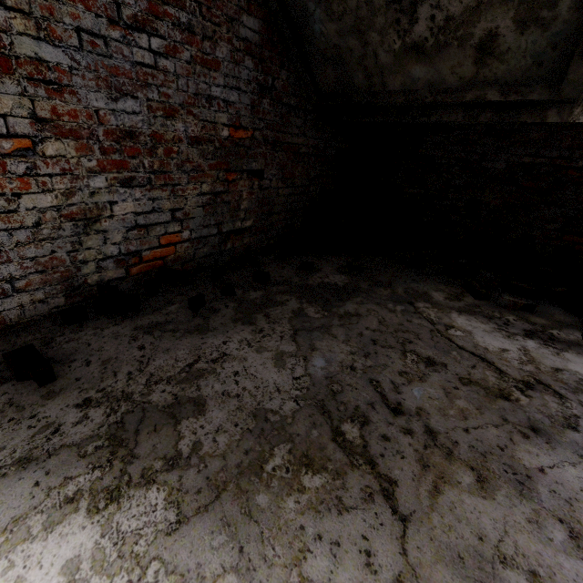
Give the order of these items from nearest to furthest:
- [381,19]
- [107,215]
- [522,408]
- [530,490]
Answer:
[530,490], [522,408], [107,215], [381,19]

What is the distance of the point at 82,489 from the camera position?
40.2 inches

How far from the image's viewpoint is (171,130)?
87.1 inches

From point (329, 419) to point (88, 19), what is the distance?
8.29 feet

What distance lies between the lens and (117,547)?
0.88 metres

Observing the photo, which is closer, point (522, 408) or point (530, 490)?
point (530, 490)

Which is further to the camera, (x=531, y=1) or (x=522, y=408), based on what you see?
(x=531, y=1)

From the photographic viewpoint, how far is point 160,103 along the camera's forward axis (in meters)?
2.09

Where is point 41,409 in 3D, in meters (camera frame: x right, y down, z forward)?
(-1.12, 0.53, 1.30)

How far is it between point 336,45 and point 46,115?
2.44 meters

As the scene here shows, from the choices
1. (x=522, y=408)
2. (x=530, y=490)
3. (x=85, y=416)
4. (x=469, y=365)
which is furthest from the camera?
(x=469, y=365)

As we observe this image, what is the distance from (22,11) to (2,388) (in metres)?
1.85

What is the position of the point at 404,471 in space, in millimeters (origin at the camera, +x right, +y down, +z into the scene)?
(453, 718, 1164)

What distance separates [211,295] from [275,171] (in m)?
1.72

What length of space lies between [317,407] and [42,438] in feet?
3.81

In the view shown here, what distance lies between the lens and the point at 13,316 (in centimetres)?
179

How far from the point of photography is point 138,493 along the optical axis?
3.36ft

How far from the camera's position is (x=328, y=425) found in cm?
133

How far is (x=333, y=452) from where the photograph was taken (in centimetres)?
122

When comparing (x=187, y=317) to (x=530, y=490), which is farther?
(x=187, y=317)

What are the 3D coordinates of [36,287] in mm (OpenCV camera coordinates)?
(-1605, -26, 1838)

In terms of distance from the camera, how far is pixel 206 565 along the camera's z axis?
2.83ft

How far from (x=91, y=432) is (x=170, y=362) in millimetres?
487
